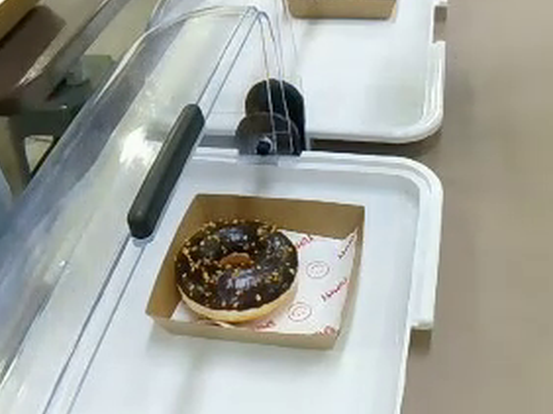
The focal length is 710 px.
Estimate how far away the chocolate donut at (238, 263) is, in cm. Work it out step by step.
True size ≈ 9.5 cm
Opposite edges: (175, 271), (297, 271)
Apparent size = 297 − 175 = 122 px
Distance from the camera = focal length × true size / apparent size = 710 × 9.5 / 122 = 55.3 cm
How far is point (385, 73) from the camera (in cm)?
78.1
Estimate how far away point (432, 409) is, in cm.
49.0
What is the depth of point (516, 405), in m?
0.492
